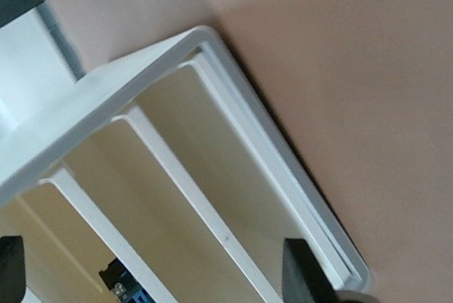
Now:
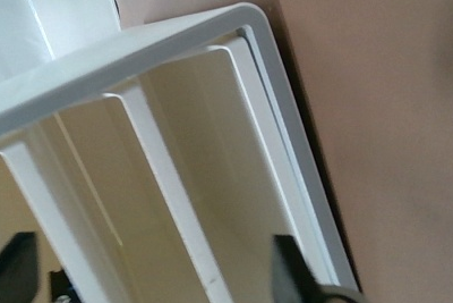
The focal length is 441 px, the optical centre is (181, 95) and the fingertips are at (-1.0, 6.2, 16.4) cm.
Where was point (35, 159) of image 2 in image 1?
[76, 179]
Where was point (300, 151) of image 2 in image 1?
[272, 134]
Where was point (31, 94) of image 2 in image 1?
[59, 133]
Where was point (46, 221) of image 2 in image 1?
[96, 225]
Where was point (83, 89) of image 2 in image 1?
[99, 116]
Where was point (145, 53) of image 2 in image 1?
[138, 79]
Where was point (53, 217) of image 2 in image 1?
[100, 220]
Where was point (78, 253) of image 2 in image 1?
[127, 245]
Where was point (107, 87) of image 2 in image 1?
[115, 112]
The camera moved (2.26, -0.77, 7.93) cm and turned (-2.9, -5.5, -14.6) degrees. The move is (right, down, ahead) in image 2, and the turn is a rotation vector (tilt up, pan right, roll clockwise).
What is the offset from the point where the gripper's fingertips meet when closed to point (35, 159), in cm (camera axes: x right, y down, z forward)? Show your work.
Same point in image 1: (76, 179)
Lens distortion: small
With the camera's turn undone = (76, 179) rotated by (2.9, 5.5, 14.6) degrees = (106, 132)
Shift in x = 106 - 35 = 71 px
Pixels from centre = 106 - 181 = -75 px
Depth = (focal length × move right - pixels from centre × move ahead) / shift = (441 × 2.26 - (-75) × 7.93) / 71 = (996.66 - (-594.75)) / 71 = 1591.41 / 71 = 22.4 cm
Right of the camera = (x - centre x) × depth / focal length = (35 - 181) × 22.4 / 441 = -7.4 cm
Down from the camera = (y - centre y) × depth / focal length = (159 - 95) × 22.4 / 441 = 3.3 cm
Offset = (right, down, depth) - fingertips = (-7.4, 3.3, 22.4) - (-1.0, 6.2, 16.4) = (-6.4, -2.9, 6.0) cm
Would closing now pinch that exact spot? no
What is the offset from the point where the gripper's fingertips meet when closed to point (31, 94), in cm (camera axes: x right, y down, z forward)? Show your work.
Same point in image 1: (59, 133)
Lens distortion: small
With the camera's turn undone = (59, 133) rotated by (2.9, 5.5, 14.6) degrees = (101, 84)
Shift in x = 101 - 31 = 70 px
Pixels from centre = 101 - 181 = -80 px
Depth = (focal length × move right - pixels from centre × move ahead) / shift = (441 × 2.26 - (-80) × 7.93) / 70 = (996.66 - (-634.4)) / 70 = 1631.06 / 70 = 23.3 cm
Right of the camera = (x - centre x) × depth / focal length = (31 - 181) × 23.3 / 441 = -7.9 cm
Down from the camera = (y - centre y) × depth / focal length = (94 - 95) × 23.3 / 441 = -0.1 cm
Offset = (right, down, depth) - fingertips = (-7.9, -0.1, 23.3) - (-1.0, 6.2, 16.4) = (-6.9, -6.3, 6.9) cm
Would closing now pinch that exact spot? no
